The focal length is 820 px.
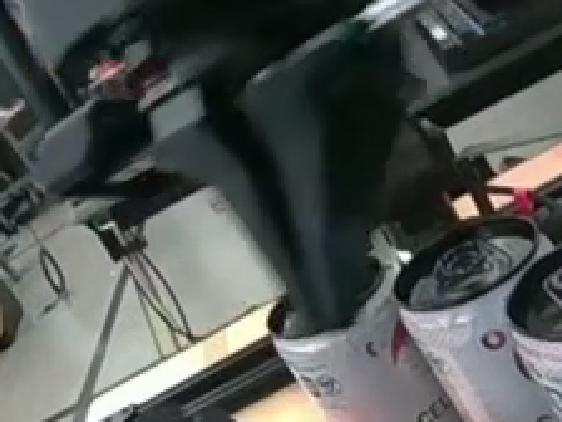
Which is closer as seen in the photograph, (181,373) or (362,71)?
(362,71)

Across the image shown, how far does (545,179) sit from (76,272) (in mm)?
4260

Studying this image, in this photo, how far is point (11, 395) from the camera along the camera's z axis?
3.62 metres

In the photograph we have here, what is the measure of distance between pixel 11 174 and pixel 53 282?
1.04 m

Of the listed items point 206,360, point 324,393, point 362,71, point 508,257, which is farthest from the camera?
point 206,360

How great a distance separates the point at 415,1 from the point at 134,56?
0.08 metres

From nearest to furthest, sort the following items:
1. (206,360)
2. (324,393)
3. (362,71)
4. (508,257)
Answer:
(362,71) < (508,257) < (324,393) < (206,360)

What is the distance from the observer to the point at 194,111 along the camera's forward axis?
0.25m

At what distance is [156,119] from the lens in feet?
0.88

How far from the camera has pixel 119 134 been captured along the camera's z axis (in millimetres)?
284

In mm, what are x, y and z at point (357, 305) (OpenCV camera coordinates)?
(22, 29, 251)

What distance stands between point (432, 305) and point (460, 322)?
0.043 feet

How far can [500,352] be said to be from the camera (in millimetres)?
281

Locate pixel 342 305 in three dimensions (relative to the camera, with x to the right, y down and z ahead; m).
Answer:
(0.017, 0.028, 0.248)

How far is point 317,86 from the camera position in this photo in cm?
23.9

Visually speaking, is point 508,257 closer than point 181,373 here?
Yes

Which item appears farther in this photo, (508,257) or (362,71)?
(508,257)

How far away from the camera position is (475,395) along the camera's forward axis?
0.29 m

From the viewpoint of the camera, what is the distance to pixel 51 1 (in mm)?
211

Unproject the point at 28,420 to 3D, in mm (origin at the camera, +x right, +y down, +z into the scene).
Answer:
(-1060, 882, 3250)

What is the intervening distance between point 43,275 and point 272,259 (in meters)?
4.87

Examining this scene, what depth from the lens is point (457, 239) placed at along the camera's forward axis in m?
0.33

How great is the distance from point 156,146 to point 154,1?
0.07 meters
